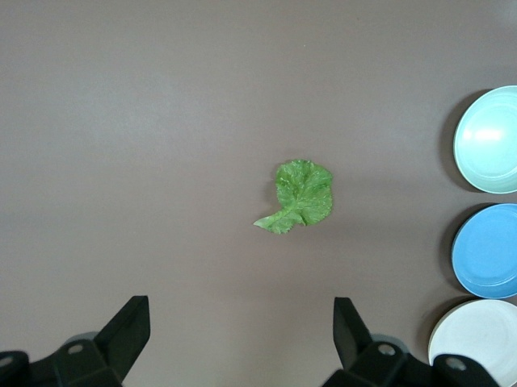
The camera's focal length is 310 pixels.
Operator: Is the leaf to the gripper's left or to its right?
Robot: right
Operator: Forward gap along the gripper's axis between gripper tips and the leaf in centimeters? Digits only.
Robot: 43.5
